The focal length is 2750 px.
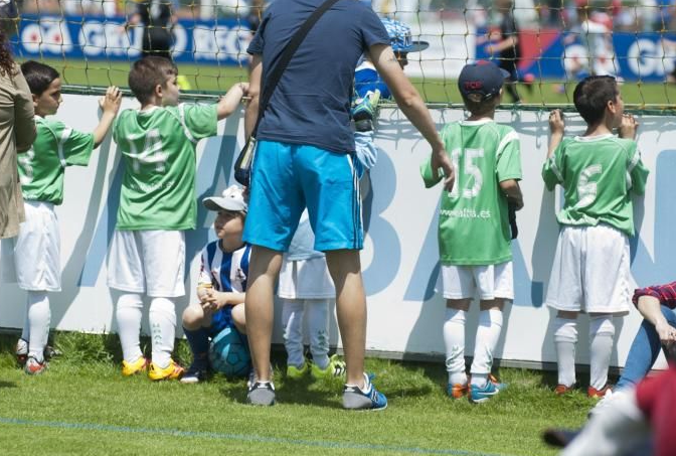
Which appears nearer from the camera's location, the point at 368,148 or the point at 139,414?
the point at 139,414

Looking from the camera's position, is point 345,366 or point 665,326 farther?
point 345,366

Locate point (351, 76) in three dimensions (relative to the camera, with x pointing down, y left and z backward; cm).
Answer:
(-82, -7, -1485)

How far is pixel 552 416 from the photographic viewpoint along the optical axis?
15518mm

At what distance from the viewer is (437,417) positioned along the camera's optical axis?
48.8 feet

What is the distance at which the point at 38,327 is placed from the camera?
17.2 metres

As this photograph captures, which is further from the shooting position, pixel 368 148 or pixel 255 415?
pixel 368 148

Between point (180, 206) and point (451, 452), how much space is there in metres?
4.92

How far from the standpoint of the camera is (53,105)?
17.7 m

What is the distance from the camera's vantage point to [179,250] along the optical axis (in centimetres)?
1733

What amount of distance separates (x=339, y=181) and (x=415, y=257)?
2.76 metres

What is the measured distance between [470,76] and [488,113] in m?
0.36

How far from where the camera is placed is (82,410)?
564 inches

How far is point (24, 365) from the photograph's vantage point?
57.3ft

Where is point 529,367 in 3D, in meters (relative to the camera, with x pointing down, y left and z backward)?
(0.86, -1.17, -16.83)

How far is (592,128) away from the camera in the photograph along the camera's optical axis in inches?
647

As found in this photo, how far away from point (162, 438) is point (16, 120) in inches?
107

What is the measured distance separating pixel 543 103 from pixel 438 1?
52.9 meters

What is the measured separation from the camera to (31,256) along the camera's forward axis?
17.3 meters

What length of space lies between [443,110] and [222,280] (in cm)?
183

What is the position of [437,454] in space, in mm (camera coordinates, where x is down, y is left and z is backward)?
(1036, -454, -12589)
